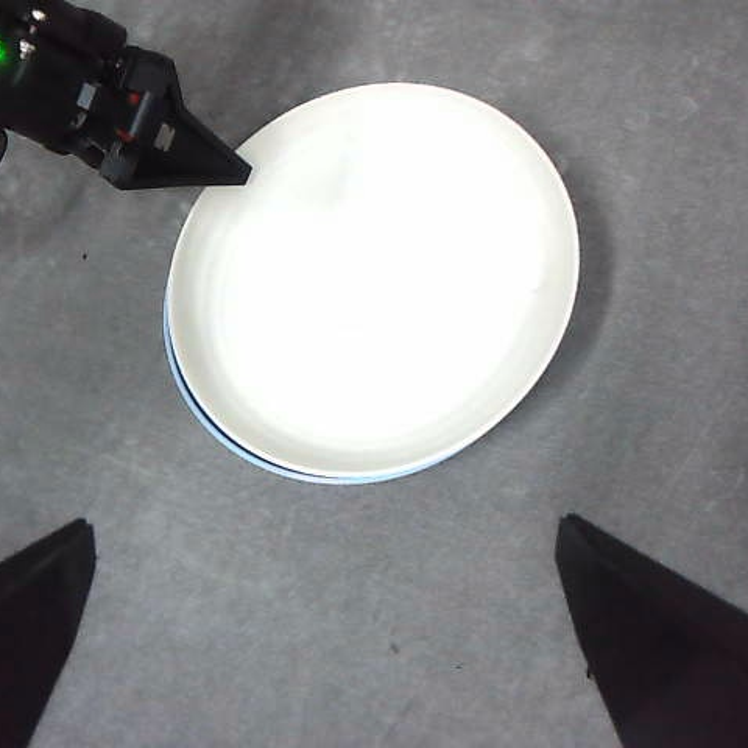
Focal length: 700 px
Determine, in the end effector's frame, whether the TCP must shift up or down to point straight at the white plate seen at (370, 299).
Down.

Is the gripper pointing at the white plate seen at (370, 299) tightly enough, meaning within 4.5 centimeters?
Yep.

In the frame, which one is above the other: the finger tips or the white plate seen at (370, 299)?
The white plate seen at (370, 299).

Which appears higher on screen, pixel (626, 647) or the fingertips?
The fingertips.

